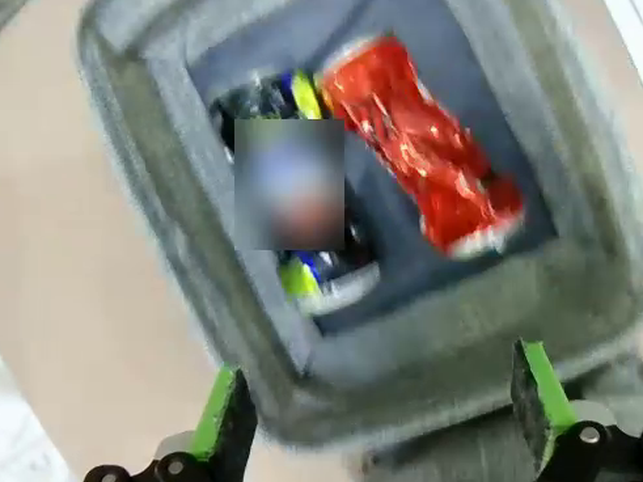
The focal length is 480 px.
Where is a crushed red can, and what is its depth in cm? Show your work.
Position in the image: (371, 85)
Opposite edges: (393, 172), (457, 120)
Size in pixels = √((457 − 393)² + (172 − 120)²) = 82 px
Physical size ≈ 4.2 cm
Depth = focal length × physical size ÷ size in pixels = 480 × 4.2 ÷ 82 = 24.6 cm
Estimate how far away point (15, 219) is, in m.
0.344
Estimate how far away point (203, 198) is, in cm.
28.3
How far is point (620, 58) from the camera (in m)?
0.243
